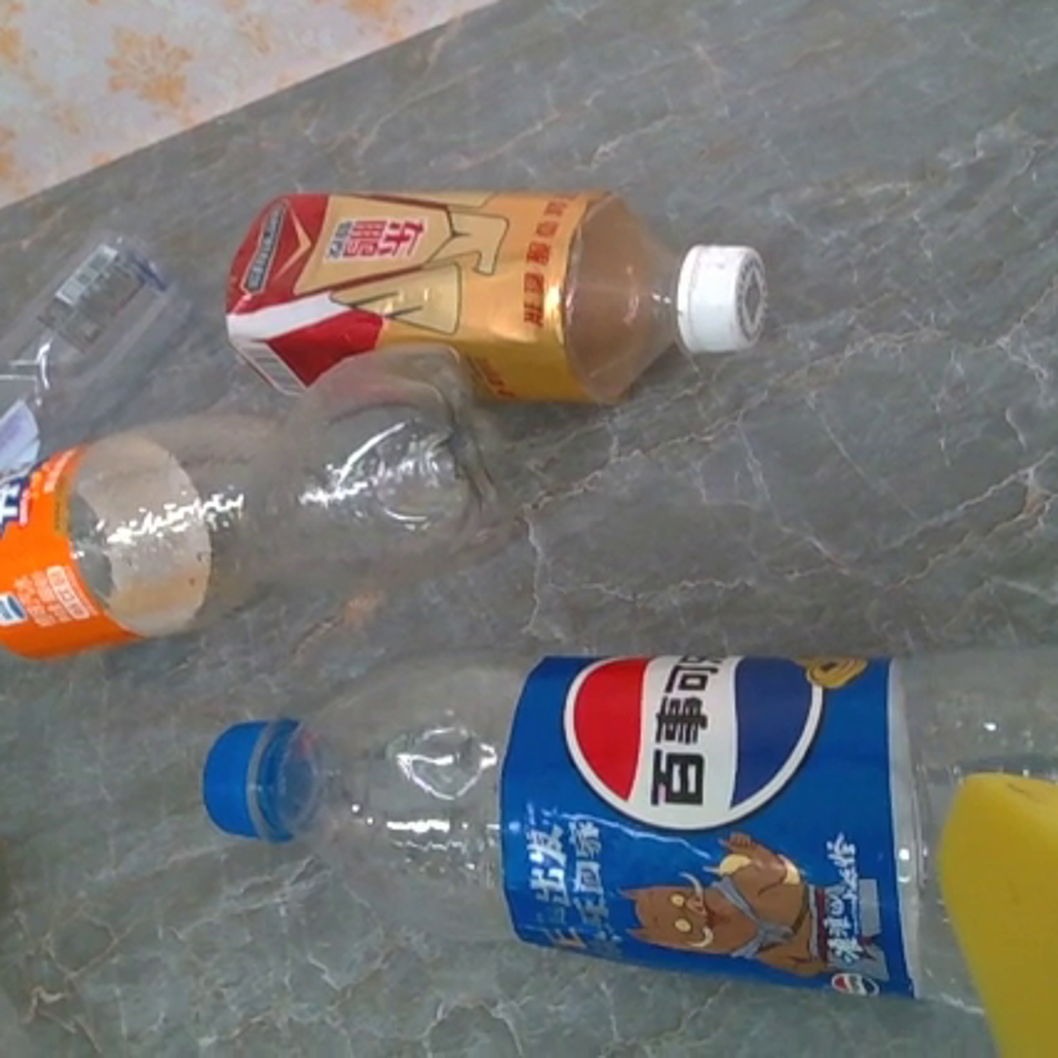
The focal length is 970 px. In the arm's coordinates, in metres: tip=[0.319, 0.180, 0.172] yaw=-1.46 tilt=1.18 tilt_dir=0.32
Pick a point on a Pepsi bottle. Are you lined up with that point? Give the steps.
Pepsi bottle: pixel (696, 820)
Where the gripper would land, going straight down: (795, 1033)
Gap right in the image ~ -0.001 m
Gap up in the image ~ 0.029 m
Image right, in the arm's axes = (cos(yaw), sin(yaw)) = (cos(-1.46), sin(-1.46)) = (0.111, -0.994)
Image up, in the arm's axes = (-sin(yaw), cos(yaw)) = (0.994, 0.111)
Move = gap right * image right + gap up * image up = -0.001 * (0.111, -0.994) + 0.029 * (0.994, 0.111) = (0.029, 0.004) m
Target = tip + move = (0.319, 0.180) + (0.029, 0.004) = (0.348, 0.184) m
Distance to move = sqrt(0.029**2 + 0.004**2) = 0.029 m
Lined up (within 0.02 m)? 0.029 >= 0.02, so no
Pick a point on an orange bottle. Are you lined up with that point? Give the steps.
Orange bottle: pixel (152, 550)
Where the gripper would land, going straight down: (795, 1033)
Gap right in the image ~ -0.152 m
Gap up in the image ~ 0.131 m
Image right, in the arm's axes = (cos(yaw), sin(yaw)) = (cos(-1.46), sin(-1.46)) = (0.111, -0.994)
Image up, in the arm's axes = (-sin(yaw), cos(yaw)) = (0.994, 0.111)
Move = gap right * image right + gap up * image up = -0.152 * (0.111, -0.994) + 0.131 * (0.994, 0.111) = (0.113, 0.166) m
Target = tip + move = (0.319, 0.180) + (0.113, 0.166) = (0.432, 0.346) m
Distance to move = sqrt(0.113**2 + 0.166**2) = 0.201 m
Lined up (within 0.02 m)? 0.201 >= 0.02, so no
